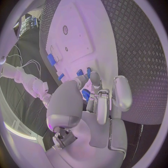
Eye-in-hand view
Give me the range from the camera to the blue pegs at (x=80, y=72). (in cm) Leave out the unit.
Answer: 15.6
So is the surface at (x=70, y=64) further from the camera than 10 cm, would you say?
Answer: Yes
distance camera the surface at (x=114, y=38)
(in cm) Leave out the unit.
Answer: 6.5
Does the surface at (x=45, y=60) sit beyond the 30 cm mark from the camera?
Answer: Yes
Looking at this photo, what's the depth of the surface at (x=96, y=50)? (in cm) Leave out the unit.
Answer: 9.9
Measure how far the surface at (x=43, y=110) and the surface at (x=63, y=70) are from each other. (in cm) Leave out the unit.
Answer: 122.9
